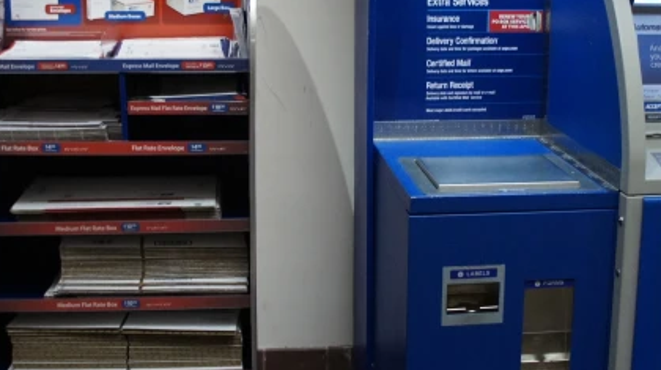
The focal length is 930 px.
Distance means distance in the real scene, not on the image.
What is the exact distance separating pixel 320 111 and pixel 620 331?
4.28 ft

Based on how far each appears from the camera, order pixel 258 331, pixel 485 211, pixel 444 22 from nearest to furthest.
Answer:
pixel 485 211
pixel 444 22
pixel 258 331

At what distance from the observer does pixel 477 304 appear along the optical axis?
102 inches

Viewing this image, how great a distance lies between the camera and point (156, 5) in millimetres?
3113

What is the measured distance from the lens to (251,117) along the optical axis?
8.84ft

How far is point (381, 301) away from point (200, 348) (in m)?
0.59

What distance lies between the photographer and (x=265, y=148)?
3336 mm

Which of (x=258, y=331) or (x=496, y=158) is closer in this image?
(x=496, y=158)

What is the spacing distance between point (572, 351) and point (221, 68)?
1286 millimetres

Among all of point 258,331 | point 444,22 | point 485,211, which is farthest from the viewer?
point 258,331

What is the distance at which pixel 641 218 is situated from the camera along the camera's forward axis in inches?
98.9

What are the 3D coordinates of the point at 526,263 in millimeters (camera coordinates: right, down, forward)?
(537, 215, 2536)

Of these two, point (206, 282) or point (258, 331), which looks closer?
point (206, 282)

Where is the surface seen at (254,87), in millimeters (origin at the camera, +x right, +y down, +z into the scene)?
(-212, -273, 2590)

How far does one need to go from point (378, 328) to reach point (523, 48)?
3.43ft

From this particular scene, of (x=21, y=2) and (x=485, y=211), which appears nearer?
(x=485, y=211)

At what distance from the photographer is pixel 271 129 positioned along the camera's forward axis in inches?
131

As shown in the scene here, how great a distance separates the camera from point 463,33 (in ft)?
9.78

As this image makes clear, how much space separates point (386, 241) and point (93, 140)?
935 millimetres

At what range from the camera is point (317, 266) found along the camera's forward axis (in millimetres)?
3456

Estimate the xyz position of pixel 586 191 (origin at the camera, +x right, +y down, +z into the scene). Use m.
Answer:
(0.70, 0.02, 2.52)

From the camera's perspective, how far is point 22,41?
3.09 metres

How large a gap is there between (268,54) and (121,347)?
43.3 inches
